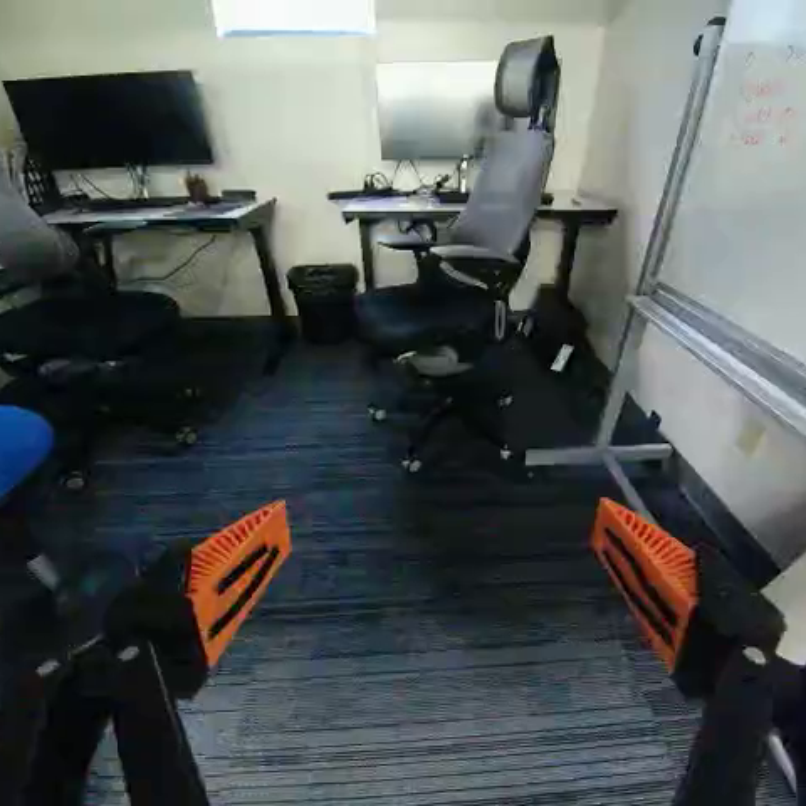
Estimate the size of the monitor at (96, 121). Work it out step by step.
Actual size ≈ 81.7 cm
Edge pixels: (19, 124), (202, 117)
Size in pixels = √((202 − 19)² + (124 − 117)²) = 183 px
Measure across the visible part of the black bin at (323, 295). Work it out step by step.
Actual size ≈ 44.0 cm
Edge pixels: (323, 264), (323, 343)
Size in pixels = 343 − 264 = 79 px
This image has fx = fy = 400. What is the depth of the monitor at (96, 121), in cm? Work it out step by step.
Distance from the camera = focal length × actual size ÷ size in pixels = 400 × 81.7 ÷ 183 = 178.6 cm
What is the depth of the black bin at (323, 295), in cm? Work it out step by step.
Distance from the camera = focal length × actual size ÷ size in pixels = 400 × 44.0 ÷ 79 = 222.8 cm
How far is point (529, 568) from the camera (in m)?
1.16
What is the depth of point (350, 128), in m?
1.96
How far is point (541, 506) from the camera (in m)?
1.36
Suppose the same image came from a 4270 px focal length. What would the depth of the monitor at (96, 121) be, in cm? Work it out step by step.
Distance from the camera = focal length × actual size ÷ size in pixels = 4270 × 81.7 ÷ 183 = 1906.3 cm
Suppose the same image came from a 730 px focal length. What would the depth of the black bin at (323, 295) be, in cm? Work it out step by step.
Distance from the camera = focal length × actual size ÷ size in pixels = 730 × 44.0 ÷ 79 = 406.6 cm
